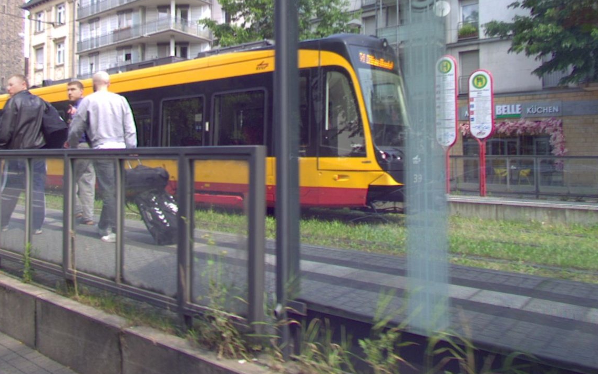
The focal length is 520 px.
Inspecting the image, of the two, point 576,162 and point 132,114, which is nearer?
point 132,114

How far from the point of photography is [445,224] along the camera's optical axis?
9.69m

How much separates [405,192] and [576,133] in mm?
18049

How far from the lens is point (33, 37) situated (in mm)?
46845

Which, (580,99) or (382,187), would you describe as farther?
(580,99)

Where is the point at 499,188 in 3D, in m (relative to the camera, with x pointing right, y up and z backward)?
(4.56, 0.01, -12.64)

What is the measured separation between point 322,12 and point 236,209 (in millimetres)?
8355

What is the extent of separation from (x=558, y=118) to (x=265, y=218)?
19.8 meters

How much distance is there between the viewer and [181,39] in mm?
36254

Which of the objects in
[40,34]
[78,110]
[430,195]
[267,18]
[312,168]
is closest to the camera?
[267,18]

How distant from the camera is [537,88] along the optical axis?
25582 millimetres

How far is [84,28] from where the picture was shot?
41.8m

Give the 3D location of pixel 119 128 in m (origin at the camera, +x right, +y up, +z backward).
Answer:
(-1.87, 0.59, -5.26)

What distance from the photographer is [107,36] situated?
130 feet

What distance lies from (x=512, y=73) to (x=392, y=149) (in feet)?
66.2

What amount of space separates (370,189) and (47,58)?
4511 centimetres

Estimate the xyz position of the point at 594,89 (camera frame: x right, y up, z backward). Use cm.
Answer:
(1284, 422, -2400)

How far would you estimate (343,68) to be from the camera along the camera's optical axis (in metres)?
9.00

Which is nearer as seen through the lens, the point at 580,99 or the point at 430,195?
the point at 430,195

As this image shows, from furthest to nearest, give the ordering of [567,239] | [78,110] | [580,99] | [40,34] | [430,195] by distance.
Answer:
[40,34], [580,99], [430,195], [567,239], [78,110]

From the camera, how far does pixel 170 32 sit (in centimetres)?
3431

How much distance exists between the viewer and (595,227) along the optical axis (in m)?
9.21

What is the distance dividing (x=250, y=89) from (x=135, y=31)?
30.2 meters
